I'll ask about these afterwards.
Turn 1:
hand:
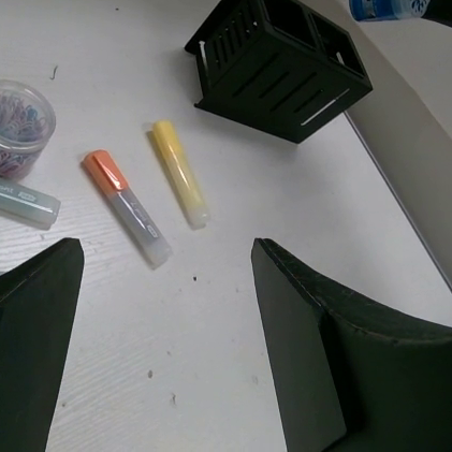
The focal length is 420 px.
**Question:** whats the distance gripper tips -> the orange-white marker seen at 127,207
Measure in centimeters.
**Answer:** Looks like 23.3cm.

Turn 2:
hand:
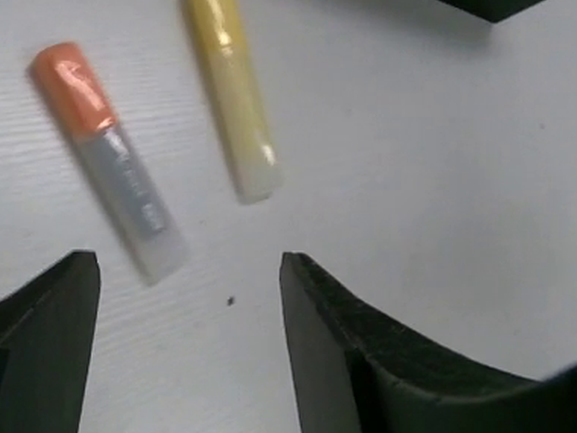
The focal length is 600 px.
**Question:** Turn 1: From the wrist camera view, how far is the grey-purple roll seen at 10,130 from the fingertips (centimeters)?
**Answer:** Around 21.2cm, I'd say.

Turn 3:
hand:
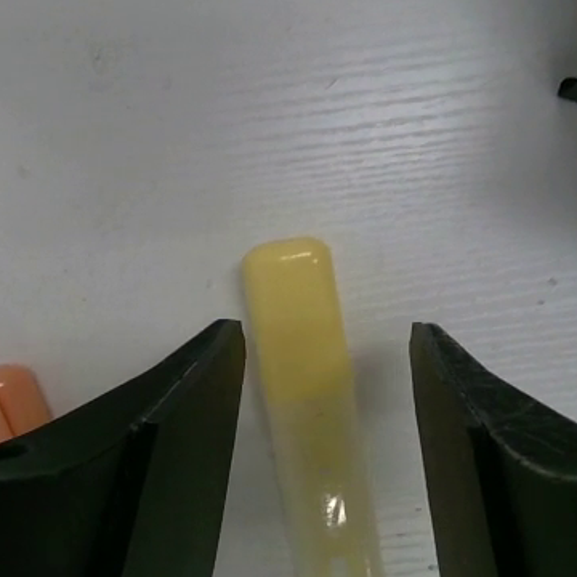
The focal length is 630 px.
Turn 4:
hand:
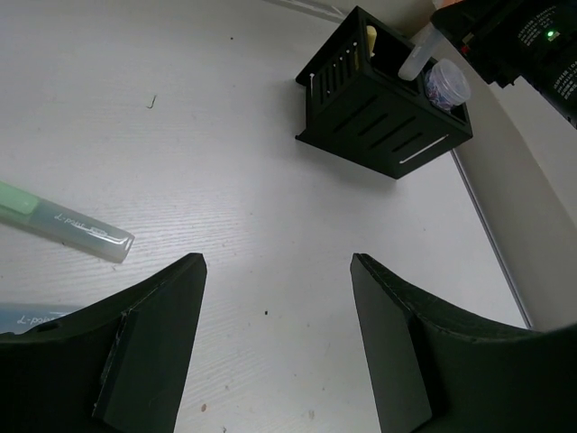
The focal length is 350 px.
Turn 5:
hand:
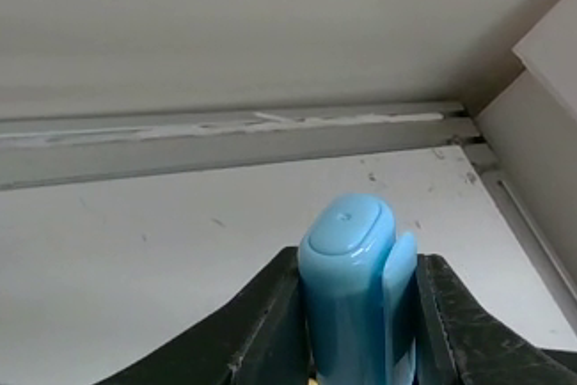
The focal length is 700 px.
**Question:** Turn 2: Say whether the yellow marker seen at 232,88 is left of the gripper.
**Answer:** no

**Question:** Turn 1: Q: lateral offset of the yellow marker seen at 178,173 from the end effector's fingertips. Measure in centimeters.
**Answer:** I'd say 0.3cm right.

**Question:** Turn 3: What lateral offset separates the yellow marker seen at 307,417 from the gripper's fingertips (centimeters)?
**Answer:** Around 0.6cm left.

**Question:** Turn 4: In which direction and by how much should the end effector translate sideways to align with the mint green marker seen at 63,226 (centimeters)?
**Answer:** 17.0cm left to line up with the mint green marker seen at 63,226.

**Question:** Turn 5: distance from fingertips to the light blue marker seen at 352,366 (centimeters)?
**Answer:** It measures 2.5cm.

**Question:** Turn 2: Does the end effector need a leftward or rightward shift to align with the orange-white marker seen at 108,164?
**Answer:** Left, no doubt.

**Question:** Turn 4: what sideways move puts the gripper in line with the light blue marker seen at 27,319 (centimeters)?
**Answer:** 17.3cm left.

